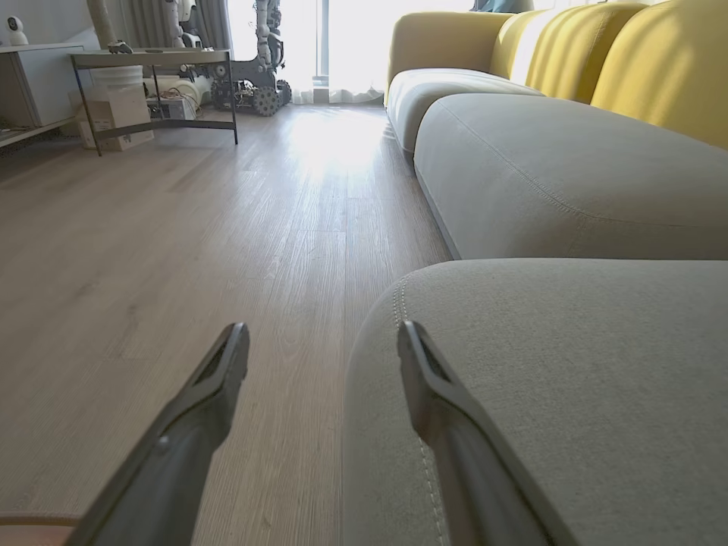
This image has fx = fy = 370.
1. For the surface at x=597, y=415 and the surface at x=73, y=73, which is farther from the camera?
surface at x=73, y=73
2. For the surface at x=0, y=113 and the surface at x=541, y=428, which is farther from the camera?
surface at x=0, y=113
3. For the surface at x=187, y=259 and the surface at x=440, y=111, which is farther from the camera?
surface at x=440, y=111
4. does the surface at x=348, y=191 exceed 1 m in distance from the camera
yes
